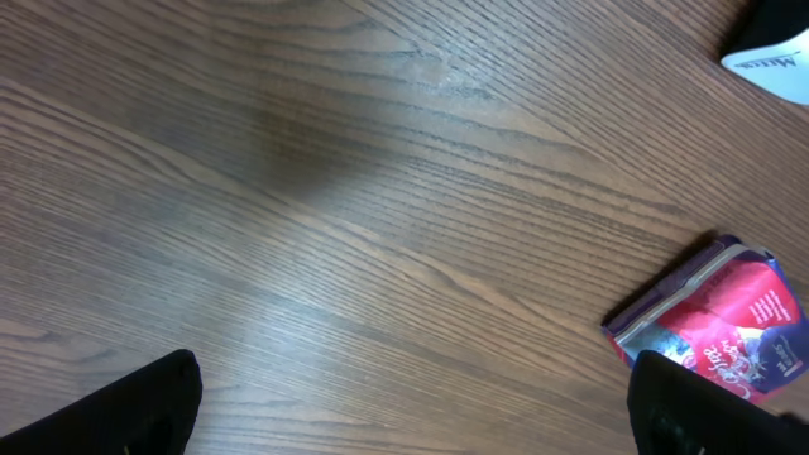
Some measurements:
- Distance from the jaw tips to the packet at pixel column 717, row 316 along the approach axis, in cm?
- Approximately 17.2 cm.
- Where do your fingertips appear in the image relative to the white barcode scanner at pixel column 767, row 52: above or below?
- The fingertips appear below the white barcode scanner at pixel column 767, row 52 in the image.
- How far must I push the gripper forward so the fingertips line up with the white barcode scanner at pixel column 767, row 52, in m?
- 0.185 m more.
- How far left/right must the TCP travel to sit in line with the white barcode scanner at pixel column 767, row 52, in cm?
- About 20.9 cm to the right, I think.
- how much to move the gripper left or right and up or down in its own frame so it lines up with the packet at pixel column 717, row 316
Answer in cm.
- Move 23.1 cm to the right and 11.9 cm down.
